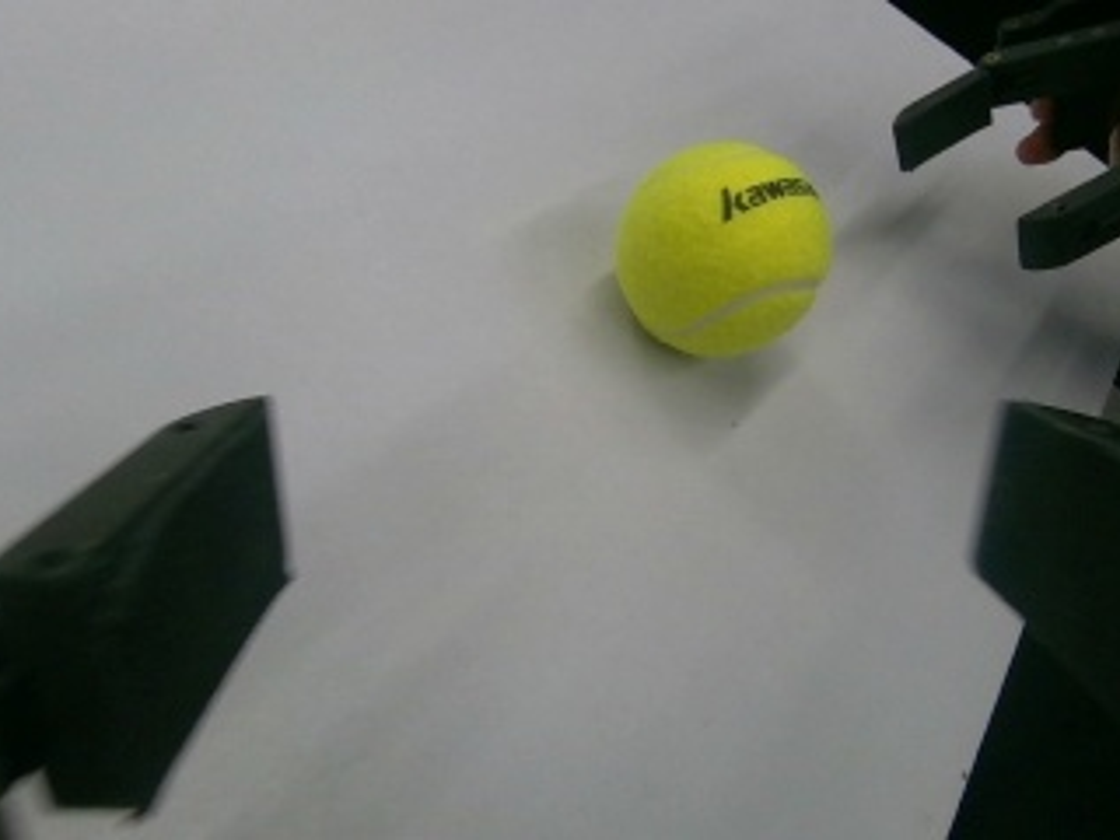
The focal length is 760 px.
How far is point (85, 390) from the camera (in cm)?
18.9
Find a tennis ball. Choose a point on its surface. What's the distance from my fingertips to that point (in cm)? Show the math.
Where the fingertips would meet: at (617, 434), depth ≈ 11.2 cm
Tennis ball: at (722, 239), depth ≈ 20.9 cm
Forward = object depth - fingertip depth = 20.9 - 11.2 = 9.7 cm
Right of the fingertips ≈ 3.8 cm
Down from the fingertips ≈ -5.2 cm
Straight-line distance = sqrt(forward^2 + right^2 + down^2) = sqrt(9.7^2 + 3.8^2 + (-5.2)^2) = 11.6 cm
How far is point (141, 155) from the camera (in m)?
0.232
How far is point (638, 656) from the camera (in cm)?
20.0
